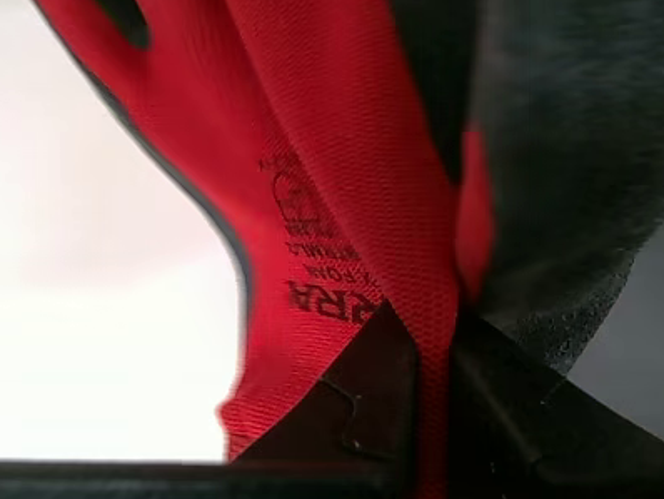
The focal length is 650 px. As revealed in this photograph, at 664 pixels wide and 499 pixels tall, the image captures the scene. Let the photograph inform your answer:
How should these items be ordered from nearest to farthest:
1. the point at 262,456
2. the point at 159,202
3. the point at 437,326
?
the point at 262,456 < the point at 437,326 < the point at 159,202

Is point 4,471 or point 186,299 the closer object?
point 4,471

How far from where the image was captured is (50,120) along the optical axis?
26.6 centimetres

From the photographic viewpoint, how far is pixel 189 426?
29.3cm

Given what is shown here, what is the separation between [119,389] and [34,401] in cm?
3.6

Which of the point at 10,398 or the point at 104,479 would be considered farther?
the point at 10,398

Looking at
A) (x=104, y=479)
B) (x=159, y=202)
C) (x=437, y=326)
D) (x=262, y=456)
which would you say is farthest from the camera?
(x=159, y=202)

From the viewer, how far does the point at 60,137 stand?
0.876 feet

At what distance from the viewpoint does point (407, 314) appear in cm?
9.3

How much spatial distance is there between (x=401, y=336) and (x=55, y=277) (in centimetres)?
22.6

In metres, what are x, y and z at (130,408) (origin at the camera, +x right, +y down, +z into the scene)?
(-0.087, 0.068, 0.289)

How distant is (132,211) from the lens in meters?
0.275

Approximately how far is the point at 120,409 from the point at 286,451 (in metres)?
0.251

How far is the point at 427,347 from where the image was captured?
8.8cm

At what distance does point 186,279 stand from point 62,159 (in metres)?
0.070

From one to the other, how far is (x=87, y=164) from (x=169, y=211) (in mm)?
38

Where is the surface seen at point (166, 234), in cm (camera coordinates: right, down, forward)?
(-7.0, -0.7, 27.8)

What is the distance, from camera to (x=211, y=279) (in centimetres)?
28.3

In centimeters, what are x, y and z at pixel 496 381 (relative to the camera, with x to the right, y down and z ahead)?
(1.9, 1.5, 7.4)

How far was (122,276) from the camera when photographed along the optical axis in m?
0.279

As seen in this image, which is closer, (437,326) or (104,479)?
(104,479)

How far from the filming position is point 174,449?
29.4 cm

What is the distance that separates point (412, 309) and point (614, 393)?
23.1 centimetres
